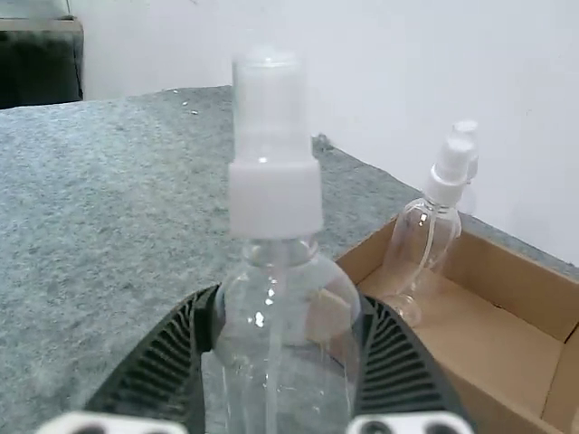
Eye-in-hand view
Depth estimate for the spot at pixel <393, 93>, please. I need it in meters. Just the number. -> 0.557
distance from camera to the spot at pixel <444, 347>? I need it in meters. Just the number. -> 0.321
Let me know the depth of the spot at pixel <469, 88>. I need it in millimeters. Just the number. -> 488
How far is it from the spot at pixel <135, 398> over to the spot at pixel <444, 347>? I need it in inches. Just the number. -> 11.3
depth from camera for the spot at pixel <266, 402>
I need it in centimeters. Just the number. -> 11.8
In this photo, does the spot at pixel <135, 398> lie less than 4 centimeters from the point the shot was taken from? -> No.
